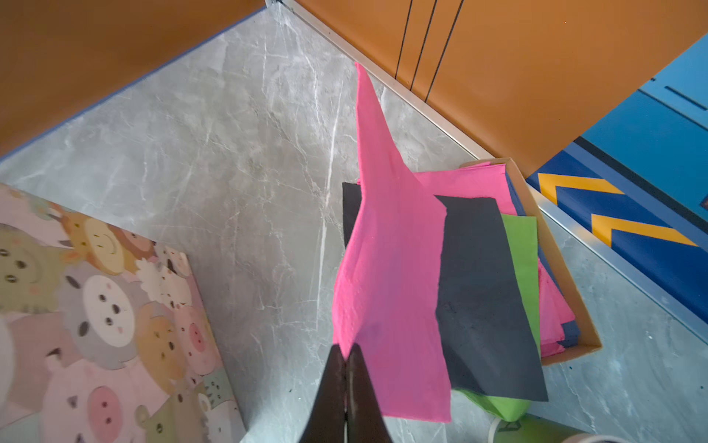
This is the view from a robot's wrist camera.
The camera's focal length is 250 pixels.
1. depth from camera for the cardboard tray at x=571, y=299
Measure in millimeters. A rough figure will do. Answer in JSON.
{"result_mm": 261}
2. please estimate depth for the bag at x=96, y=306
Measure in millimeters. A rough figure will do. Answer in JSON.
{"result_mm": 163}
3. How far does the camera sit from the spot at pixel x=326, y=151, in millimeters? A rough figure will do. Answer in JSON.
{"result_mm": 382}
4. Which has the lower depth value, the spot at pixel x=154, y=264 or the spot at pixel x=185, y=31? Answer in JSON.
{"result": "spot at pixel x=154, y=264"}
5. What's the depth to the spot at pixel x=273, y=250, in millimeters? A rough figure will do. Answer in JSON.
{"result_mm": 328}
